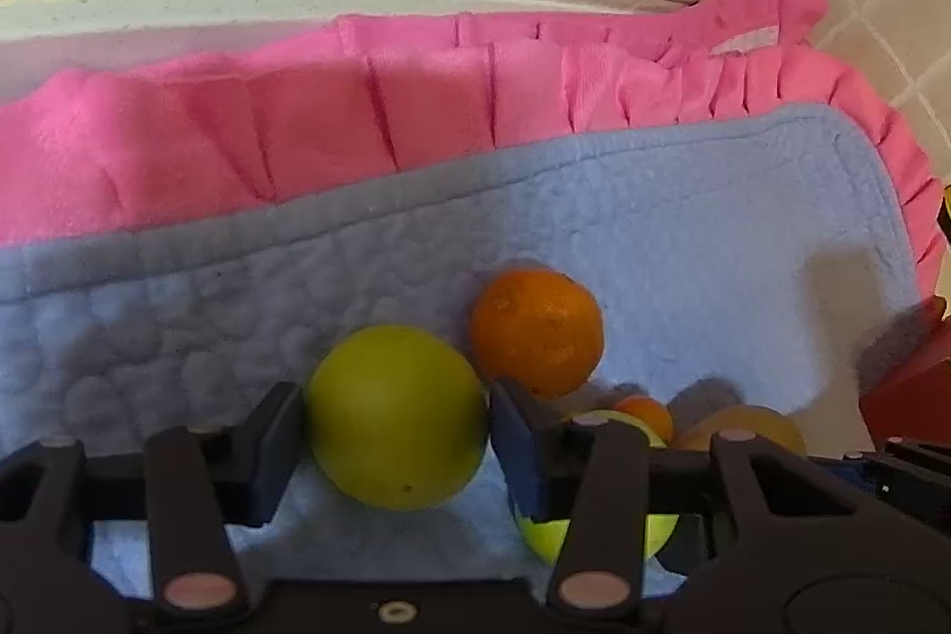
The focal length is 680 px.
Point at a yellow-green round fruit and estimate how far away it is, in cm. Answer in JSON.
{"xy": [395, 402], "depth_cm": 13.7}
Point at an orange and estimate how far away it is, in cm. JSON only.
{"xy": [537, 328], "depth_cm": 19.3}
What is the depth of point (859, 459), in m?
0.200
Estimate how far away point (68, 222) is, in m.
0.155
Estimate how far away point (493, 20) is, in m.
0.269
